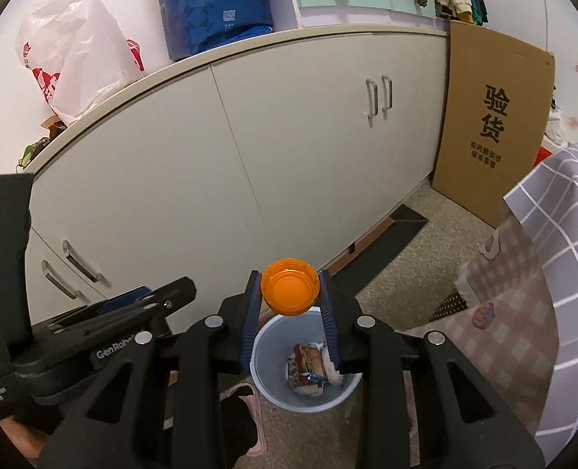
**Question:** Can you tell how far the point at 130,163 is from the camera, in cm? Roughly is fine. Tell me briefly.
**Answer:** Approximately 28cm.

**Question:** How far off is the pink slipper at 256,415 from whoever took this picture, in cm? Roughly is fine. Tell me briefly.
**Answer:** Roughly 56cm.

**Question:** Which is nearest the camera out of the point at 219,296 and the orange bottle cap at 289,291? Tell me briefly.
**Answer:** Looks like the orange bottle cap at 289,291.

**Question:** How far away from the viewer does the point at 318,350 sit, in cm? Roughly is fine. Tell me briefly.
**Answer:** Maybe 65cm.

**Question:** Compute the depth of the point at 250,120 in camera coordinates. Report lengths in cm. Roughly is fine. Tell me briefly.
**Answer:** Around 36cm.

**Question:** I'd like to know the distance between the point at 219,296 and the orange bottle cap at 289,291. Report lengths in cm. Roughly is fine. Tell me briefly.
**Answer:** That's roughly 52cm.

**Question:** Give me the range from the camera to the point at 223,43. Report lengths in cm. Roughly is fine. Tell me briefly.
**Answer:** I'd say 35cm.

